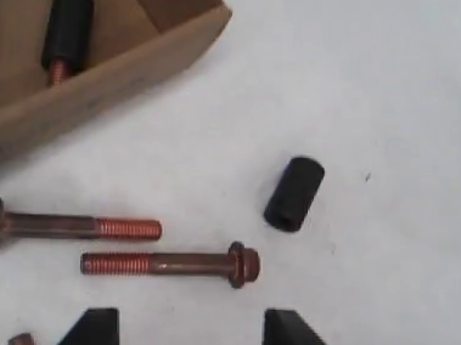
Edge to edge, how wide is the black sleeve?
0.7 inches

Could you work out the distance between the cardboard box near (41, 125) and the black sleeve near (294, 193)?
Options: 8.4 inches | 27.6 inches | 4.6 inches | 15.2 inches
4.6 inches

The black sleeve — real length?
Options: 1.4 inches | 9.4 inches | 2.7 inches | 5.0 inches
1.4 inches

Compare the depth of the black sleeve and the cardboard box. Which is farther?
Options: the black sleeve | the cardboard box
the black sleeve

